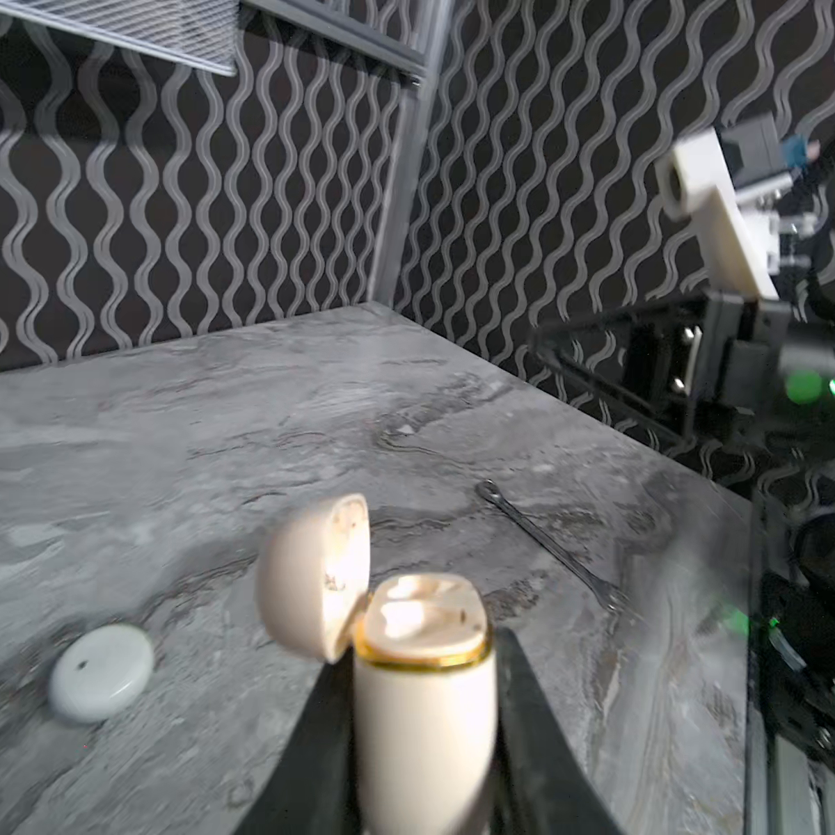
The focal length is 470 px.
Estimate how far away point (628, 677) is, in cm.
36.9
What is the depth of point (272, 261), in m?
0.750
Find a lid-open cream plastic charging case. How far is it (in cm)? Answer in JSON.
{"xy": [417, 624], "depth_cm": 7.0}
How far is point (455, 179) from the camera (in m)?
0.856
